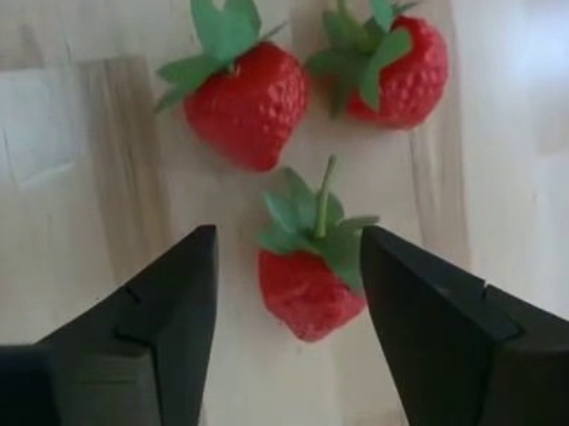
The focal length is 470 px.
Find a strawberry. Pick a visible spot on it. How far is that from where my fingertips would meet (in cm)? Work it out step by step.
Where the fingertips would meet: pixel (303, 246), depth ~ 10.9 cm
Strawberry: pixel (301, 274), depth ~ 12.7 cm
Forward = object depth - fingertip depth = 12.7 - 10.9 = 1.8 cm
Right of the fingertips ~ 0.1 cm
Down from the fingertips ~ 1.1 cm
Straight-line distance = sqrt(forward**2 + right**2 + down**2) = sqrt(1.8**2 + 0.1**2 + 1.1**2) = 2.1 cm
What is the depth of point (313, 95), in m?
0.144
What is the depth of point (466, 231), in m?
0.168
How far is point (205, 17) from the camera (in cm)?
10.5
